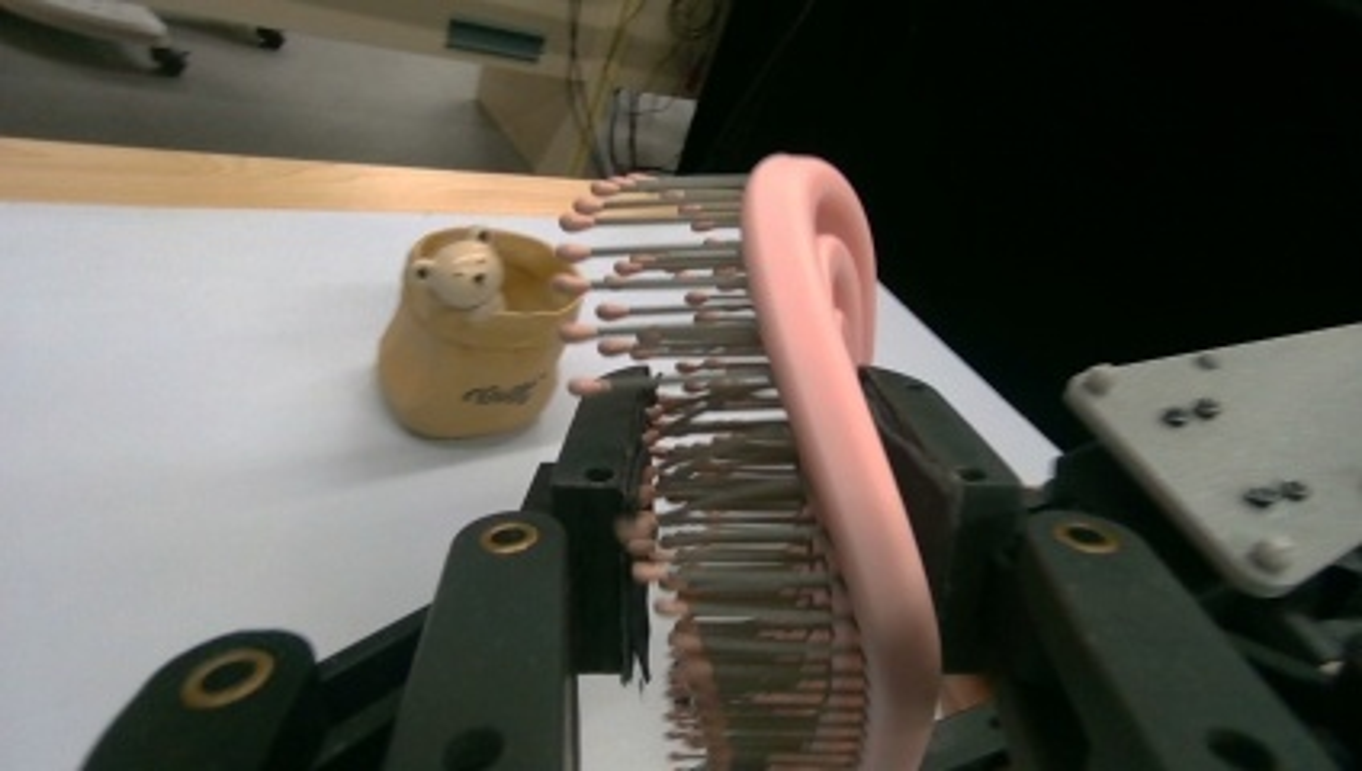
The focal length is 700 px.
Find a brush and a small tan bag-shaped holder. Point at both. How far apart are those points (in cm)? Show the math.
Brush: at (769, 534), depth ≈ 8.5 cm
Small tan bag-shaped holder: at (467, 367), depth ≈ 30.1 cm
Offset across the image ≈ 10.7 cm
Depth offset = 30.1 − 8.5 = 21.6 cm
Distance = √(offset across the image² + depth offset²) = √(10.7² + 21.6²) = 24.1 cm
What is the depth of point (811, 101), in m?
1.56
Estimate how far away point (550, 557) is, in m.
0.07
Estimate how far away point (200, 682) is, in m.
0.06
